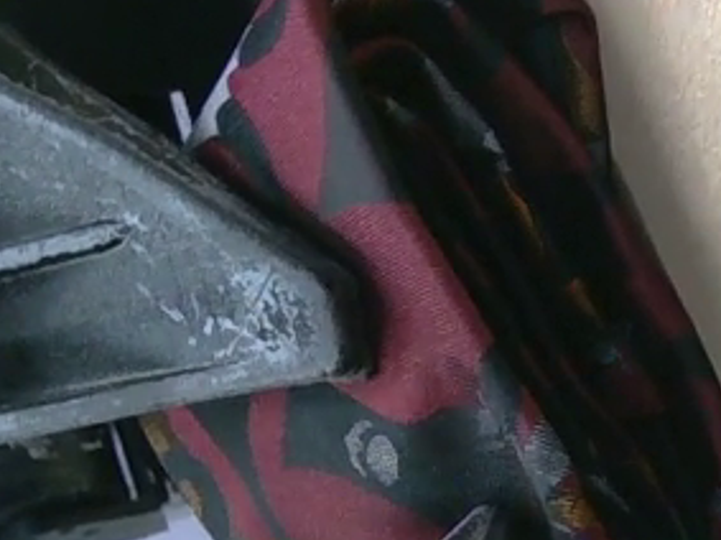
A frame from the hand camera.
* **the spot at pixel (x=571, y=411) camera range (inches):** 5.5
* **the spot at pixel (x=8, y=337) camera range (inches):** 6.9
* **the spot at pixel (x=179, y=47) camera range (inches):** 8.9
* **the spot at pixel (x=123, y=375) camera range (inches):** 6.4
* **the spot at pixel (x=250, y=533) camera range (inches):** 7.0
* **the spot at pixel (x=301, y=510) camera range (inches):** 6.5
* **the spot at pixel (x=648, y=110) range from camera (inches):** 5.7
